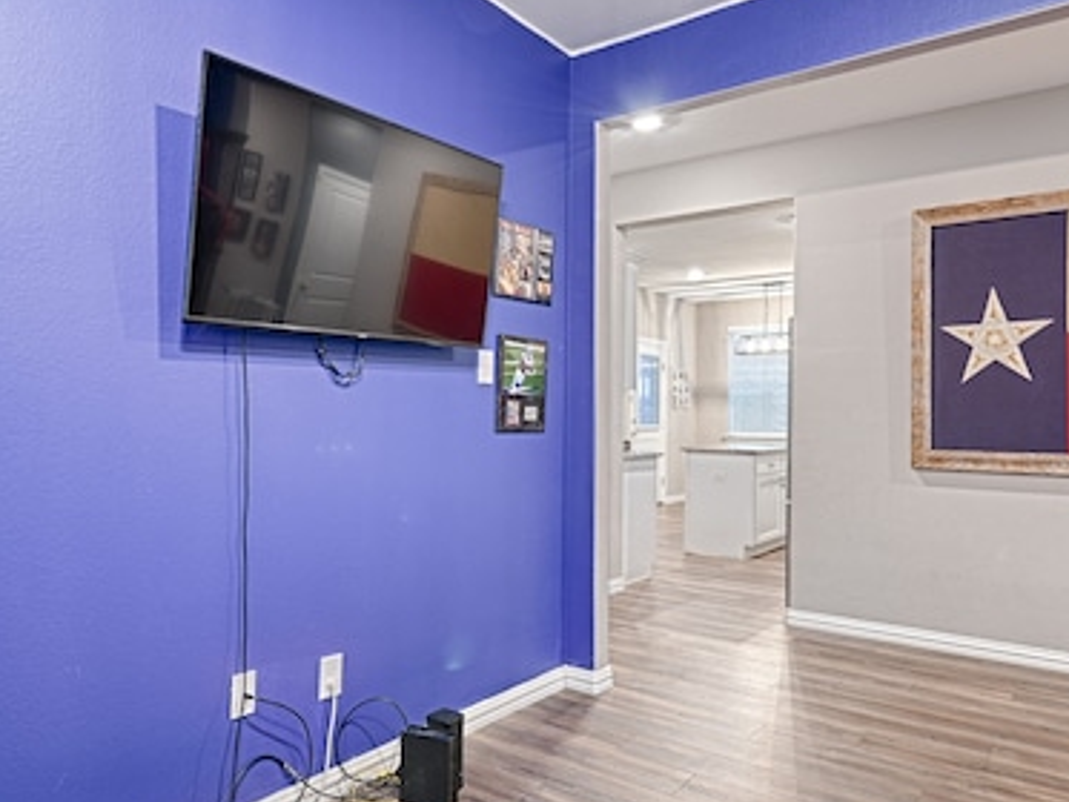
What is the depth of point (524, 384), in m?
3.133
